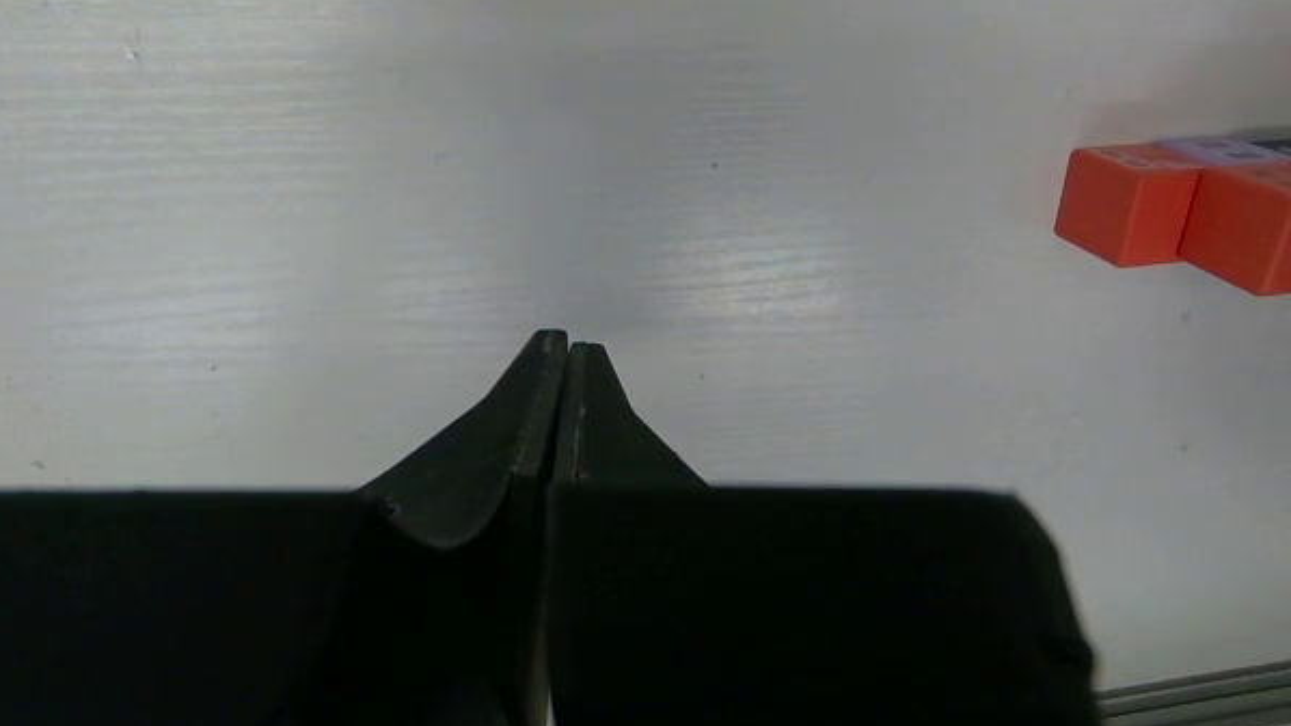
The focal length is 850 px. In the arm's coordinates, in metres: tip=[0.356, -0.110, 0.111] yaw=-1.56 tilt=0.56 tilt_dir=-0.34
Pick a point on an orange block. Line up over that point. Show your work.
Orange block: at (1125, 197)
Spot straight below the gripper: (506, 197)
Error right in the image ≈ 0.182 m
Error up in the image ≈ -0.001 m
Image right, in the arm's axes = (cos(yaw), sin(yaw)) = (cos(-1.56), sin(-1.56)) = (0.011, -1.000)
Image up, in the arm's axes = (-sin(yaw), cos(yaw)) = (1.000, 0.011)
Move = error right × image right + error up × image up = 0.182 × (0.011, -1.000) + (-0.001) × (1.000, 0.011) = (0.001, -0.182) m
New position = tip + move = (0.356, -0.110) + (0.001, -0.182) = (0.357, -0.292) m
Distance to move = √(0.001² + (-0.182)²) = 0.182 m
Lined up to begin with (within 0.02 m)? 0.182 ≥ 0.02, so no
